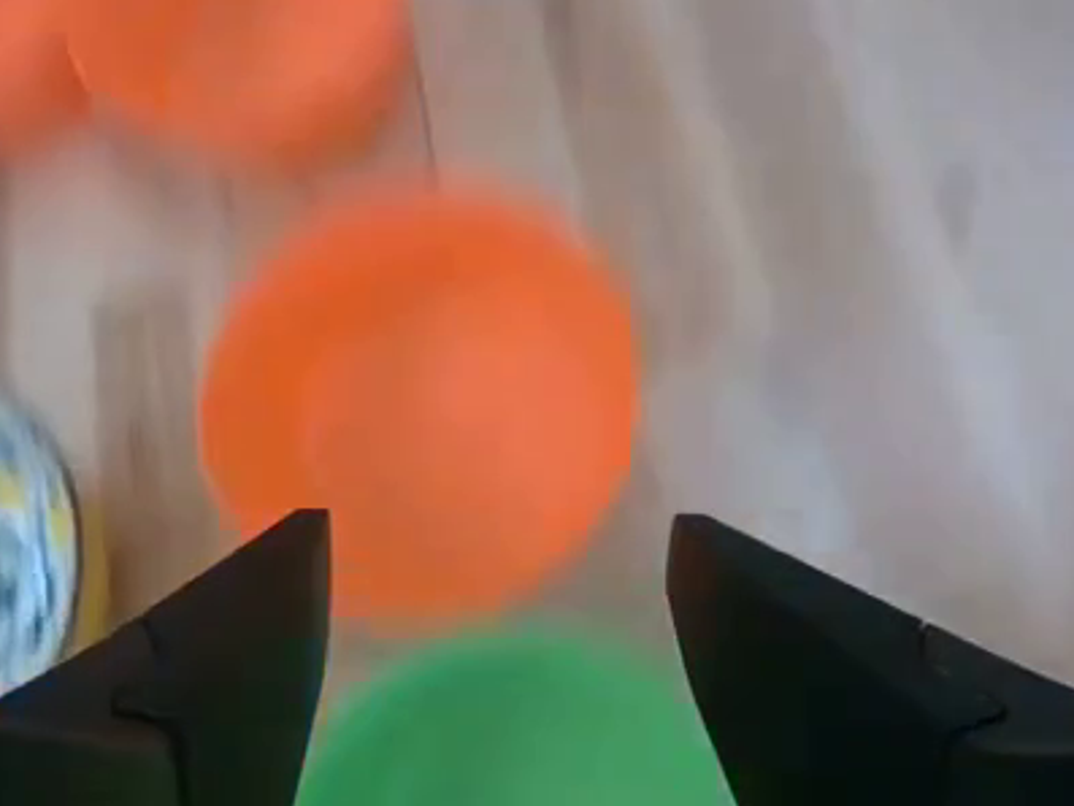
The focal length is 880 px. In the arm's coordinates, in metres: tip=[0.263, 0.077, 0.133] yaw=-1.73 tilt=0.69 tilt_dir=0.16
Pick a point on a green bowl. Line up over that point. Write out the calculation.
Green bowl: pixel (526, 755)
Where the gripper would land: (590, 610)
Error right in the image ~ -0.018 m
Error up in the image ~ -0.038 m
Image right, in the arm's axes = (cos(yaw), sin(yaw)) = (cos(-1.73), sin(-1.73)) = (-0.159, -0.987)
Image up, in the arm's axes = (-sin(yaw), cos(yaw)) = (0.987, -0.159)
Move = error right * image right + error up * image up = -0.018 * (-0.159, -0.987) + (-0.038) * (0.987, -0.159) = (-0.035, 0.024) m
New position = tip + move = (0.263, 0.077) + (-0.035, 0.024) = (0.228, 0.101) m
Length of the move = sqrt((-0.035)**2 + 0.024**2) = 0.042 m
Lined up before the move (within 0.02 m)? 0.042 >= 0.02, so no
